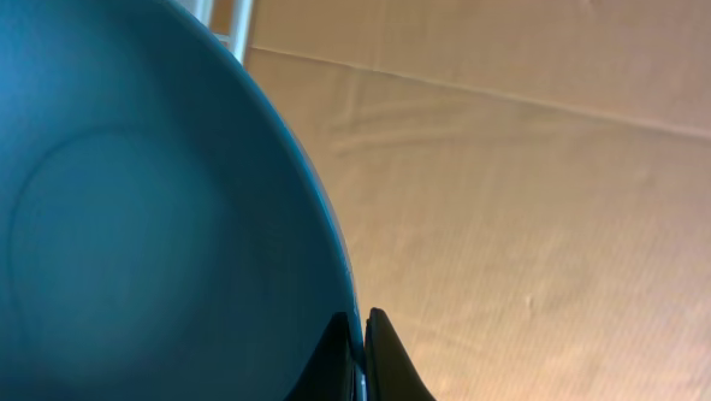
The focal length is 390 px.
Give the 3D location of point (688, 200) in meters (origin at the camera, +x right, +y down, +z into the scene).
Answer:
(0.306, 0.000, 0.359)

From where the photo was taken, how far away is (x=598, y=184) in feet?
1.250

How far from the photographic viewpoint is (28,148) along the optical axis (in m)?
0.131

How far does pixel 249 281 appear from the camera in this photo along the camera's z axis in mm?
125

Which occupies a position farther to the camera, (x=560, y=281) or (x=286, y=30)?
(x=286, y=30)

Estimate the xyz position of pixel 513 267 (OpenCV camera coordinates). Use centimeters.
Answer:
(17.0, 7.3, 42.3)

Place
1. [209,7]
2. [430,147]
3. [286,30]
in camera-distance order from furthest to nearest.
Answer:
[286,30] → [430,147] → [209,7]

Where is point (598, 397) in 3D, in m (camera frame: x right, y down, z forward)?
(0.261, 0.212, 0.420)

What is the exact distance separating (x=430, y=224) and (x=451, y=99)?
0.458 ft

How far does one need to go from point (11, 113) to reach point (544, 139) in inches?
15.88

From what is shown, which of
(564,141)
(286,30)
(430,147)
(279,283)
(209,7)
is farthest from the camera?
(286,30)

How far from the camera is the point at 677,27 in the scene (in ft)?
1.114

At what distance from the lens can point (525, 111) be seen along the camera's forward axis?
1.289 ft

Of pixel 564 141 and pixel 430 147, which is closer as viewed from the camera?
pixel 564 141

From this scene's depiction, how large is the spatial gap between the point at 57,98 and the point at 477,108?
0.366m

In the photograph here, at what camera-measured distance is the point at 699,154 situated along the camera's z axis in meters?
0.350

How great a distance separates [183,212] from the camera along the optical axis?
12.8 centimetres

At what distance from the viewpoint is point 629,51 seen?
354 mm

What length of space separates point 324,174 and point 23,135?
362 millimetres

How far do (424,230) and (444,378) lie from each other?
187 millimetres

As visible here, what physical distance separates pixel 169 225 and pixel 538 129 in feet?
1.205

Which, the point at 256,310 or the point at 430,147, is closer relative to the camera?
the point at 256,310

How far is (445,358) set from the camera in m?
0.471
